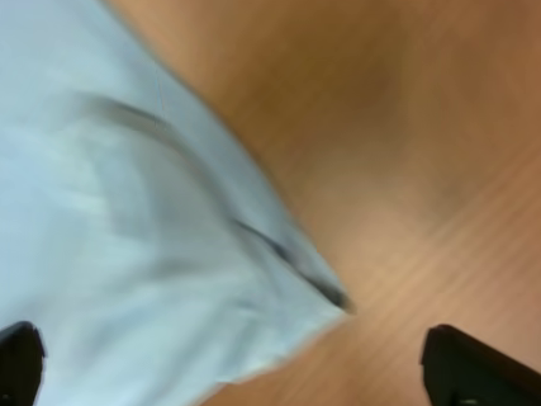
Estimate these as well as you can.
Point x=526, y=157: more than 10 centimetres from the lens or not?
yes
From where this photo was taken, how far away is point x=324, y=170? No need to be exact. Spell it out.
twenty-one centimetres
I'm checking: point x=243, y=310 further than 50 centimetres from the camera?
no
